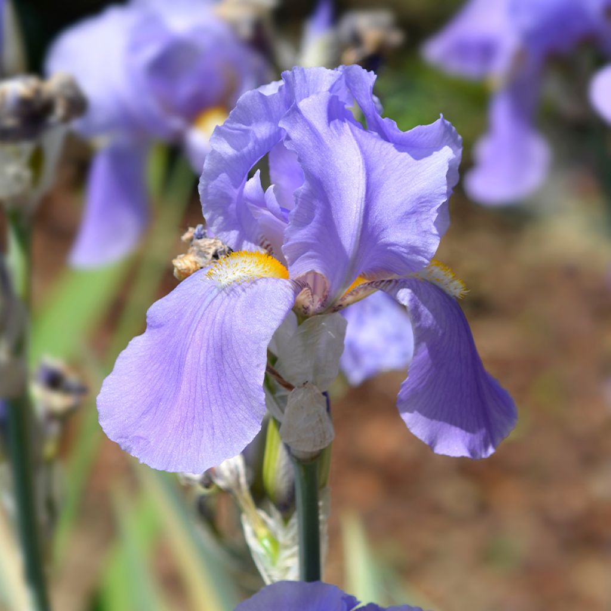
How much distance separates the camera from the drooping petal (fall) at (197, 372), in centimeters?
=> 32 cm
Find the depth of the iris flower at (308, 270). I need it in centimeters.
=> 34 cm
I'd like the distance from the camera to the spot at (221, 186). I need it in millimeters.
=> 341 mm
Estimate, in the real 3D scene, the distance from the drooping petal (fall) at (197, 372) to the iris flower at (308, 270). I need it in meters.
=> 0.04 m
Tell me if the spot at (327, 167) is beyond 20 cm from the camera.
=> Yes
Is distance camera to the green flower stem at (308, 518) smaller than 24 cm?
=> No
